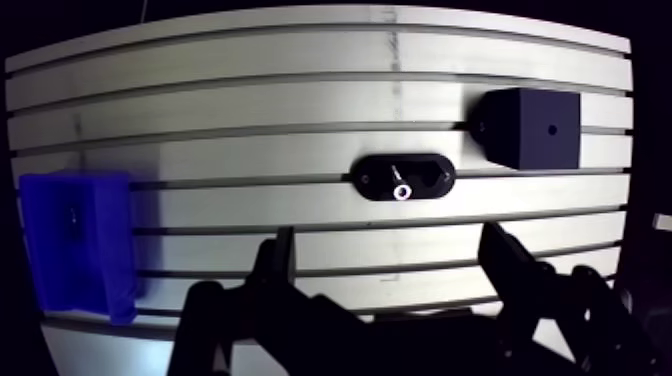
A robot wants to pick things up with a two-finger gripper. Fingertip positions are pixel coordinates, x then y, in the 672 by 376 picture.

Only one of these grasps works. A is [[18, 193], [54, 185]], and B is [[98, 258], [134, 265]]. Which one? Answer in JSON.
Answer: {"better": "B", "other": "off_balance"}

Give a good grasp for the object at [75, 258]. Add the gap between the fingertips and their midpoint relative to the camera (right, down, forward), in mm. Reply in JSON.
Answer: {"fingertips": [[86, 151], [86, 198]], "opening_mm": 47, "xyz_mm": [-233, -17, 328]}

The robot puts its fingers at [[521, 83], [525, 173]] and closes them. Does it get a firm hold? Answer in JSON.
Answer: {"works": true}

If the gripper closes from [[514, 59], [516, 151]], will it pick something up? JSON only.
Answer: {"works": false, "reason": "finger_hits_object"}

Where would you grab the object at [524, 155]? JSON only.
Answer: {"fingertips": [[532, 173], [533, 83]]}

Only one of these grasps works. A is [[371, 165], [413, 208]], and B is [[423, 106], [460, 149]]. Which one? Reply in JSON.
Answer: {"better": "A", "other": "misses"}

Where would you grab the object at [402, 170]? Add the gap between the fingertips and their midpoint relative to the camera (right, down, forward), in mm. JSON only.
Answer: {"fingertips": [[400, 146], [409, 214]], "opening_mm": 66, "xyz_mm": [79, -10, 357]}

